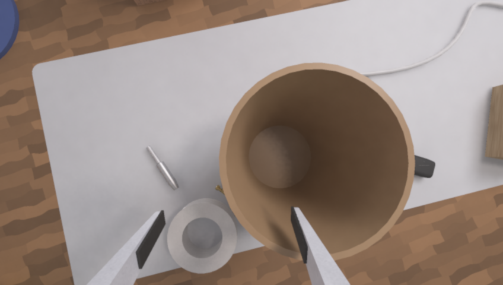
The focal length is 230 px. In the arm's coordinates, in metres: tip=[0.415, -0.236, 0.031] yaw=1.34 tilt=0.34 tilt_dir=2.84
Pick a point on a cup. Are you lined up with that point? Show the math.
Cup: at (317, 159)
Going straight down, the gripper lands at: (234, 186)
Gap right in the image ≈ 0.069 m
Gap up in the image ≈ 0.024 m
Image right, in the arm's axes = (cos(yaw), sin(yaw)) = (cos(1.34), sin(1.34)) = (0.229, 0.973)
Image up, in the arm's axes = (-sin(yaw), cos(yaw)) = (-0.973, 0.229)
Move = gap right × image right + gap up × image up = 0.069 × (0.229, 0.973) + 0.024 × (-0.973, 0.229) = (-0.008, 0.073) m
New position = tip + move = (0.415, -0.236) + (-0.008, 0.073) = (0.407, -0.163) m
Distance to move = √((-0.008)² + 0.073²) = 0.073 m
Lined up (within 0.02 m)? 0.073 ≥ 0.02, so no
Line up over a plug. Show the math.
Plug: at (164, 170)
Going straight down, the gripper lands at: (234, 186)
Gap right in the image ≈ -0.059 m
Gap up in the image ≈ 0.017 m
Image right, in the arm's axes = (cos(yaw), sin(yaw)) = (cos(1.34), sin(1.34)) = (0.229, 0.973)
Image up, in the arm's axes = (-sin(yaw), cos(yaw)) = (-0.973, 0.229)
Move = gap right × image right + gap up × image up = -0.059 × (0.229, 0.973) + 0.017 × (-0.973, 0.229) = (-0.030, -0.054) m
New position = tip + move = (0.415, -0.236) + (-0.030, -0.054) = (0.385, -0.290) m
Distance to move = √((-0.030)² + (-0.054)²) = 0.062 m
Lined up before the move (within 0.02 m)? 0.062 ≥ 0.02, so no
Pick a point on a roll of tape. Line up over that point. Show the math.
Roll of tape: at (196, 254)
Going straight down, the gripper lands at: (234, 186)
Gap right in the image ≈ -0.031 m
Gap up in the image ≈ -0.051 m
Image right, in the arm's axes = (cos(yaw), sin(yaw)) = (cos(1.34), sin(1.34)) = (0.229, 0.973)
Image up, in the arm's axes = (-sin(yaw), cos(yaw)) = (-0.973, 0.229)
Move = gap right × image right + gap up × image up = -0.031 × (0.229, 0.973) + (-0.051) × (-0.973, 0.229) = (0.043, -0.042) m
New position = tip + move = (0.415, -0.236) + (0.043, -0.042) = (0.458, -0.278) m
Distance to move = √(0.043² + (-0.042)²) = 0.060 m
Lined up before the move (within 0.02 m)? 0.060 ≥ 0.02, so no
